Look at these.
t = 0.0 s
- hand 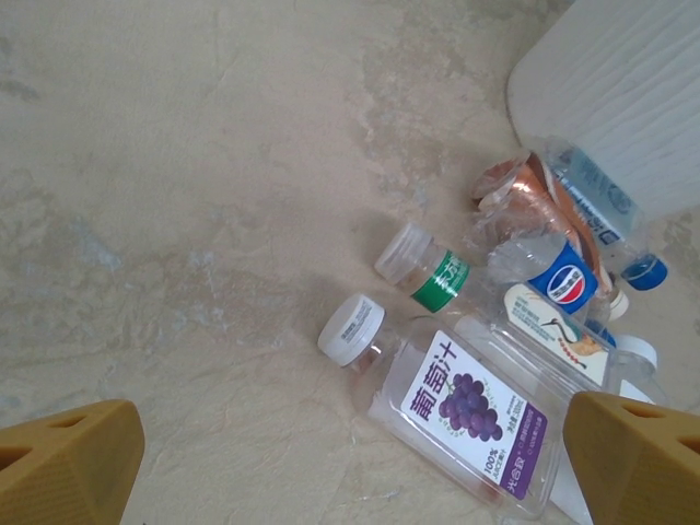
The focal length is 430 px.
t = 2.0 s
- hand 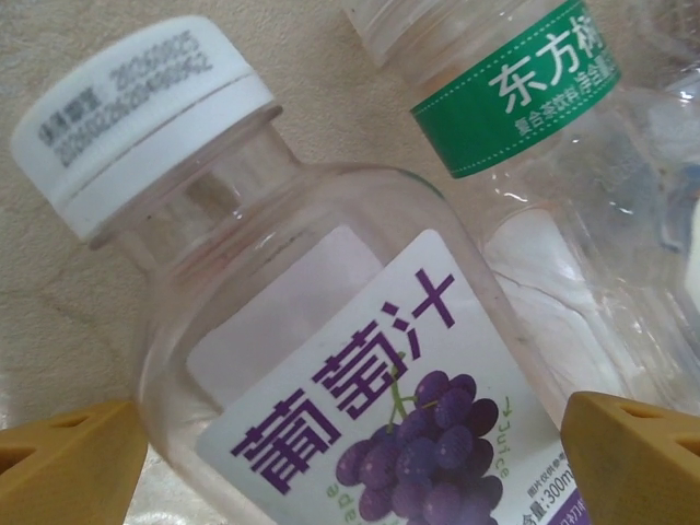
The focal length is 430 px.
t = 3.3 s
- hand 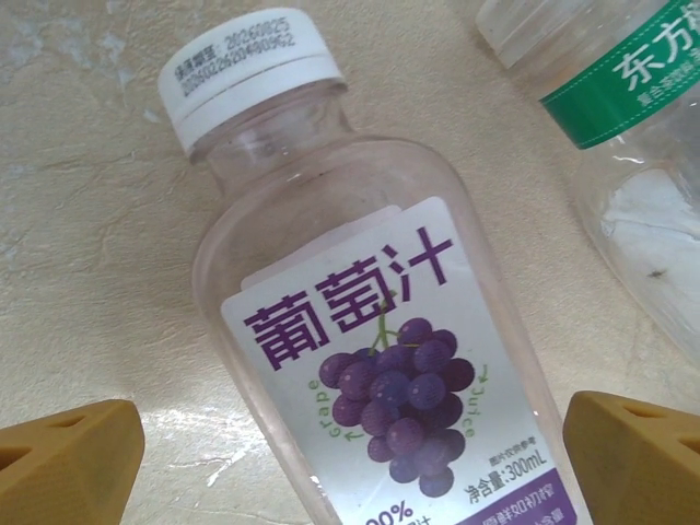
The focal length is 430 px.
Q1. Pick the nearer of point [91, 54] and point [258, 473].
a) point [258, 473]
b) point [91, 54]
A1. b) point [91, 54]

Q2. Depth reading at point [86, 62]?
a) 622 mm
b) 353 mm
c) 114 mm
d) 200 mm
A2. c) 114 mm

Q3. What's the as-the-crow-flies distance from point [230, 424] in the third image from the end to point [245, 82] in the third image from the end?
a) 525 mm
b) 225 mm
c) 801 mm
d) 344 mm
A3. b) 225 mm

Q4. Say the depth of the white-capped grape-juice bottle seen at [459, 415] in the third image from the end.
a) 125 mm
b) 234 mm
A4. b) 234 mm

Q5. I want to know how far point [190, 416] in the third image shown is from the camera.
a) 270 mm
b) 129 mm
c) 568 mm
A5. b) 129 mm

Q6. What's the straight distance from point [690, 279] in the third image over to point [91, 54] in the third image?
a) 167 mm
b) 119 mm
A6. a) 167 mm

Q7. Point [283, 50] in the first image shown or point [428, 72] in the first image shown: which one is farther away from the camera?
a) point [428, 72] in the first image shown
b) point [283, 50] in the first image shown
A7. a) point [428, 72] in the first image shown

